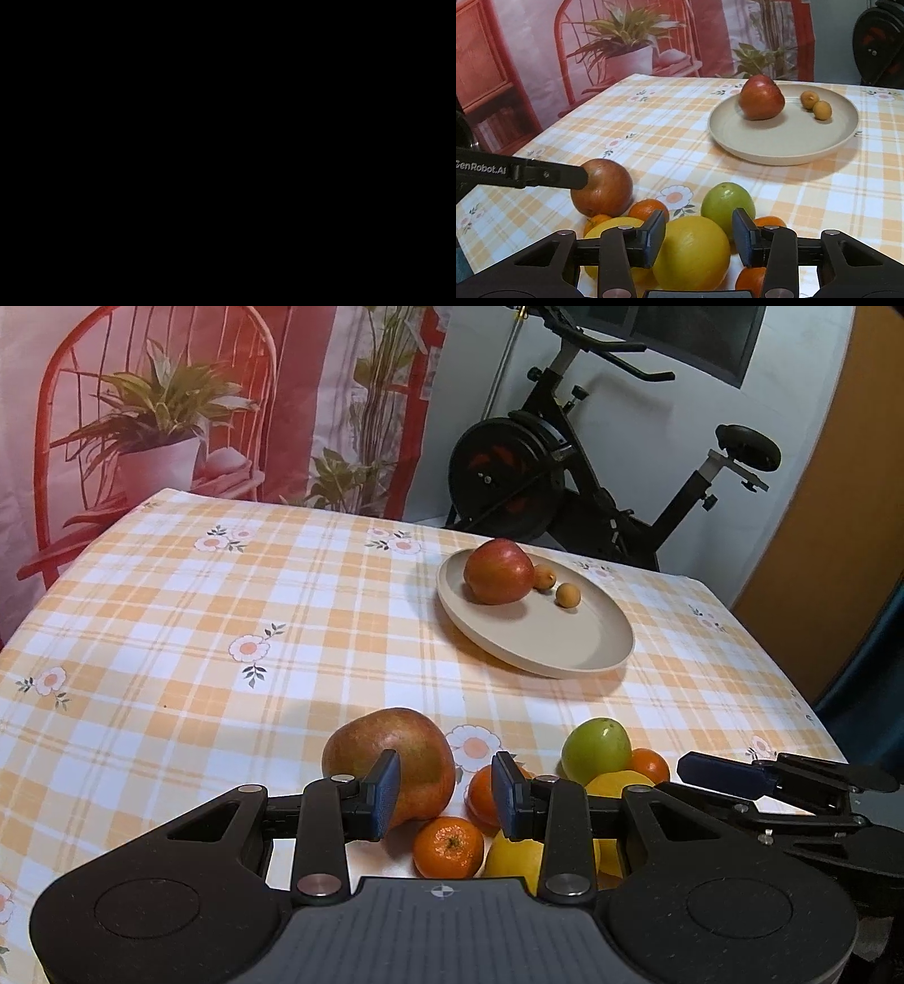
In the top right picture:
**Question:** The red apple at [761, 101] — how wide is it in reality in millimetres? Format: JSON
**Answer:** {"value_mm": 59}

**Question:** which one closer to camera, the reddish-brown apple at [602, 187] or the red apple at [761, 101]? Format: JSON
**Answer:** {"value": "reddish-brown apple"}

